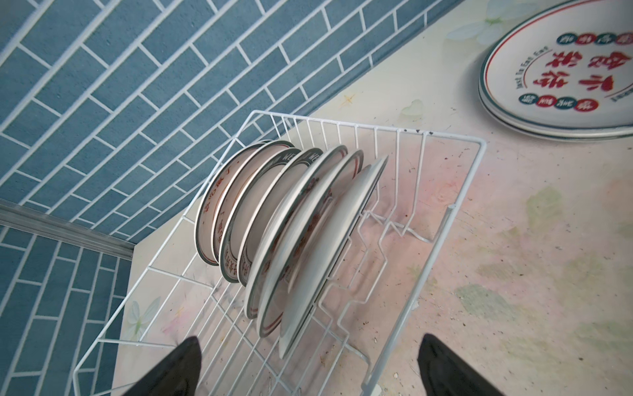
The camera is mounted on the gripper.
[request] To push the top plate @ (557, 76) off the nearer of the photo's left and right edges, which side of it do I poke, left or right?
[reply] Left.
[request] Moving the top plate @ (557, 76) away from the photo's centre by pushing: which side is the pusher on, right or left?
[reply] Left.
